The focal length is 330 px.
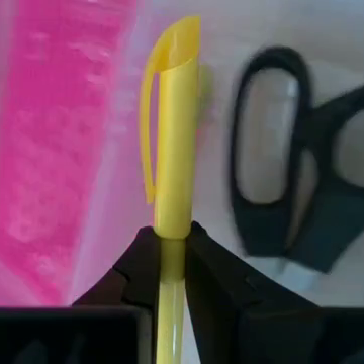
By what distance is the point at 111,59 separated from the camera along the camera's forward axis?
158 mm

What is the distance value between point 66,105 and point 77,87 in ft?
0.042

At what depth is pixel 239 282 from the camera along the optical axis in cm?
7.0

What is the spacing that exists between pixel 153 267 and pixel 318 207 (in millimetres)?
65

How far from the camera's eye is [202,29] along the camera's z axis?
13.5cm

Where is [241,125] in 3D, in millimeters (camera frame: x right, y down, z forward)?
(22, -22, 132)

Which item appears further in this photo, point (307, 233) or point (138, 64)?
point (138, 64)

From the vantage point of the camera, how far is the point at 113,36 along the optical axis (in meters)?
0.156

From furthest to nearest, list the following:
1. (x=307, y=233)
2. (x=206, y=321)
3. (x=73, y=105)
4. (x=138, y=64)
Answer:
(x=73, y=105) → (x=138, y=64) → (x=307, y=233) → (x=206, y=321)

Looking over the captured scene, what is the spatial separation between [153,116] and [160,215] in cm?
6.7

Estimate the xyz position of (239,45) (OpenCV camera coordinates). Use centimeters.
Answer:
(2.2, -5.2, 12.9)

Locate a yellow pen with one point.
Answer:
[174,121]

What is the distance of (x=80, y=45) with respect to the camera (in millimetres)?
166

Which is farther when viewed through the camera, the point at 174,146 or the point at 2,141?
the point at 2,141

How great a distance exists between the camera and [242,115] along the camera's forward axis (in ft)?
0.430

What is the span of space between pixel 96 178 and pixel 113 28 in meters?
0.075

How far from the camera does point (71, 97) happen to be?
6.86 inches

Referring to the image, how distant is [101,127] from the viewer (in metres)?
0.167
